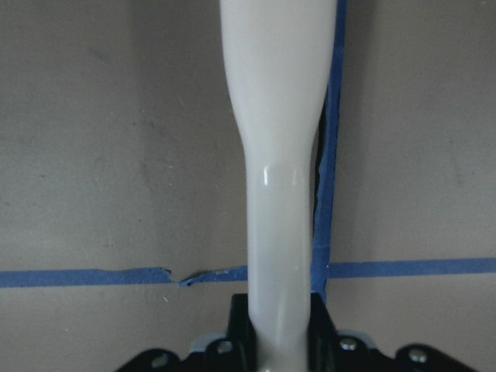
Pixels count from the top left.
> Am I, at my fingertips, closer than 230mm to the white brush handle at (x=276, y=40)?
Yes.
